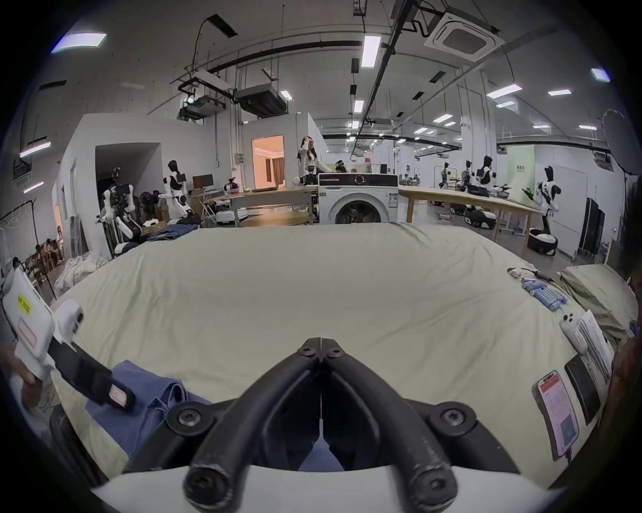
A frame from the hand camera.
Pick the farther one: the point at [209, 299] or the point at [427, 195].
The point at [427, 195], I'd say.
What is the true 3D distance from the point at [427, 195] to the point at [268, 136]?
approx 598.9 cm
What's nearer the camera in this picture, the point at [358, 377] or the point at [194, 223]?
The point at [358, 377] is closer to the camera.
